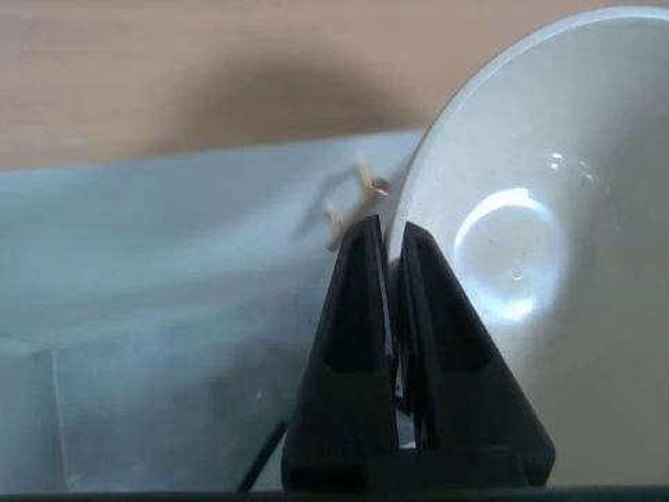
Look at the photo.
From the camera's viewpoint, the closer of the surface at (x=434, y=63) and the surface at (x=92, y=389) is the surface at (x=434, y=63).
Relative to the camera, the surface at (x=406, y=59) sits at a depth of twenty-three centimetres.
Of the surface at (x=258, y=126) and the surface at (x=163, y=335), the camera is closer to the surface at (x=258, y=126).
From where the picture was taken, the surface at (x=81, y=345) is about eighty-two centimetres away.
